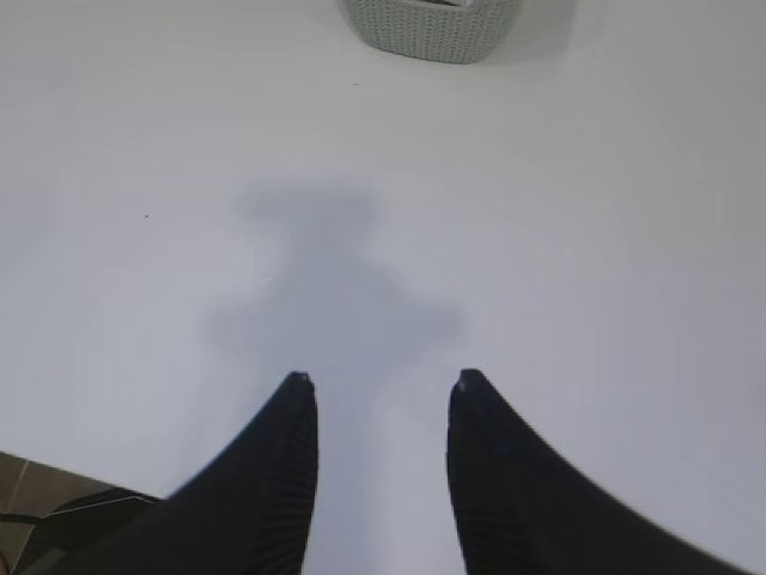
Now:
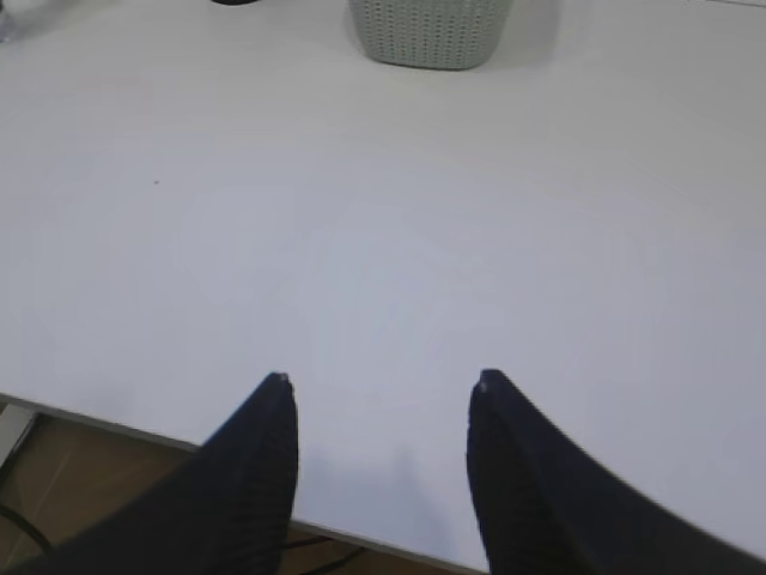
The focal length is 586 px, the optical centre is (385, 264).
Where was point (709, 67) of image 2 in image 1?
[730, 68]
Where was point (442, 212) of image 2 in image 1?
[436, 261]
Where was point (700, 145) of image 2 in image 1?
[703, 180]
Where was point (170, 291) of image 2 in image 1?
[172, 351]
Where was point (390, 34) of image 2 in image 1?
[388, 27]
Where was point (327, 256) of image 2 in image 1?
[322, 313]
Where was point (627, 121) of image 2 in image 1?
[634, 144]
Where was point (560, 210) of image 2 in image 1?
[553, 261]
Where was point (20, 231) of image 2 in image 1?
[11, 275]
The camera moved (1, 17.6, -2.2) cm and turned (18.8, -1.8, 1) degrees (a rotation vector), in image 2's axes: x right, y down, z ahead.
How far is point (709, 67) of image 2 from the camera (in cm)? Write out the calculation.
Same point in image 1: (730, 68)
Lens distortion: small
Corrected for the turn = (730, 68) rotated by (-18.8, 1.8, -1) degrees = (734, 260)
Shift in y = 260 - 67 = 193 px
Pixels from centre = 260 - 264 = -4 px
Depth = (focal length × move down - pixels from centre × move ahead) / shift = (586 × 17.6 - (-4) × (-2.2)) / 193 = (10313.6 - 8.8) / 193 = 10304.8 / 193 = 53.4 cm
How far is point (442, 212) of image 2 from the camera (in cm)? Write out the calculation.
Same point in image 1: (436, 261)
Lens distortion: small
Corrected for the turn = (436, 261) rotated by (-18.8, 1.8, -1) degrees = (460, 459)
Shift in y = 459 - 212 = 247 px
Pixels from centre = 459 - 264 = 195 px
Depth = (focal length × move down - pixels from centre × move ahead) / shift = (586 × 17.6 - 195 × (-2.2)) / 247 = (10313.6 - (-429)) / 247 = 10742.6 / 247 = 43.5 cm
